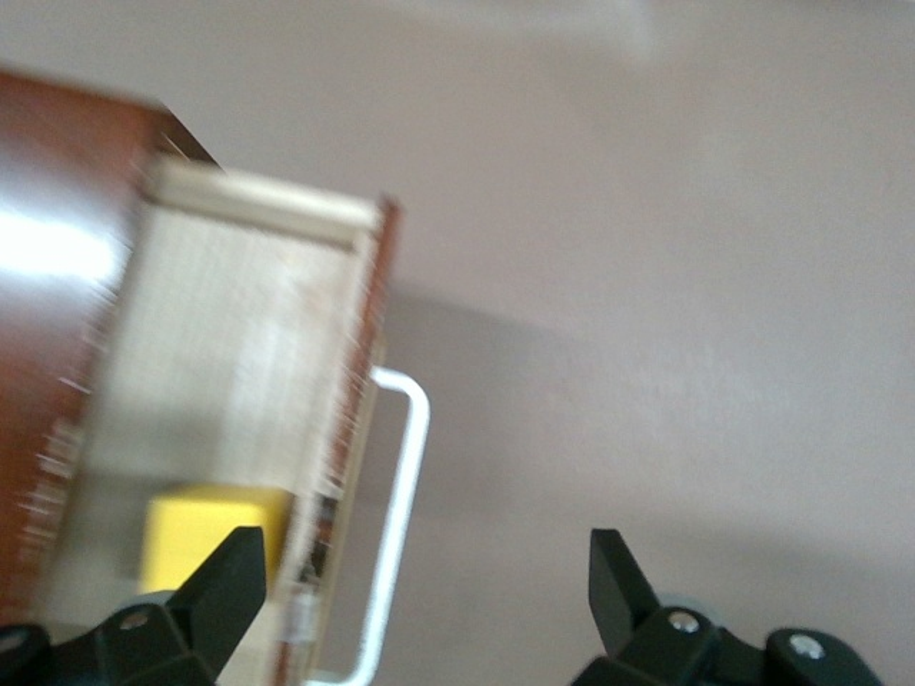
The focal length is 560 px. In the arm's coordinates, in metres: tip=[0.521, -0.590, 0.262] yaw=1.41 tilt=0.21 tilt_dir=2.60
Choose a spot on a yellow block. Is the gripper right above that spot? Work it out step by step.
Yellow block: at (189, 520)
Going straight down, the gripper lands at: (423, 465)
Error right in the picture: about -0.103 m
Error up in the picture: about -0.003 m
Picture right, in the arm's axes = (cos(yaw), sin(yaw)) = (cos(1.41), sin(1.41)) = (0.160, 0.987)
Picture up, in the arm's axes = (-sin(yaw), cos(yaw)) = (-0.987, 0.160)
Move = error right * picture right + error up * picture up = -0.103 * (0.160, 0.987) + (-0.003) * (-0.987, 0.160) = (-0.014, -0.102) m
Target = tip + move = (0.521, -0.590) + (-0.014, -0.102) = (0.507, -0.692) m
Distance to move = sqrt((-0.014)^2 + (-0.102)^2) = 0.103 m
Lined up (within 0.02 m)? 0.103 >= 0.02, so no
